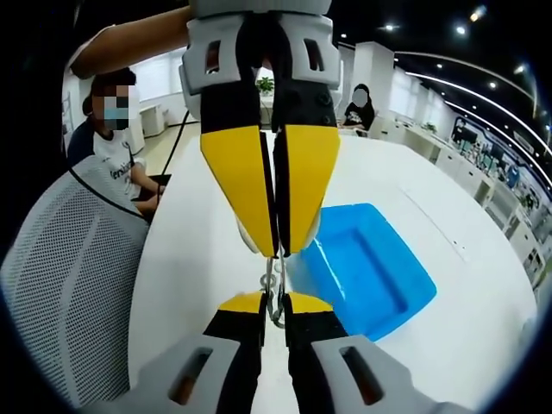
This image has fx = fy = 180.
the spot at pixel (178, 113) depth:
336.8 centimetres
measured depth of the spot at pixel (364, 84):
167.8 centimetres
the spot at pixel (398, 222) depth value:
30.1 centimetres
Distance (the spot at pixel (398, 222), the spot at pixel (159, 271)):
40.7 centimetres
